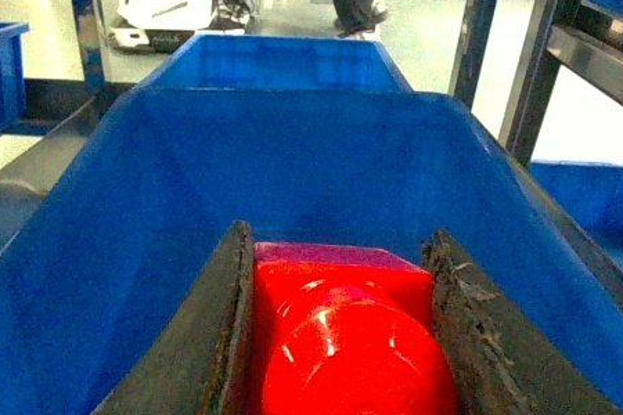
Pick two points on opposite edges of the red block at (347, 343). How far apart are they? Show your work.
Real size ~ 2.5 cm
Opposite edges: (251, 343), (436, 343)
Size in pixels = 436 - 251 = 185 px
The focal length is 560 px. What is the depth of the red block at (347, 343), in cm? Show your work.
Distance from the camera = focal length * real size / size in pixels = 560 * 2.5 / 185 = 7.6 cm
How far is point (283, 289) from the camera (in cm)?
8.4
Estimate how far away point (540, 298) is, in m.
0.33
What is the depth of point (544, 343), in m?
0.07
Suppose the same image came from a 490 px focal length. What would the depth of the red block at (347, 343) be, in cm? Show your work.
Distance from the camera = focal length * real size / size in pixels = 490 * 2.5 / 185 = 6.6 cm
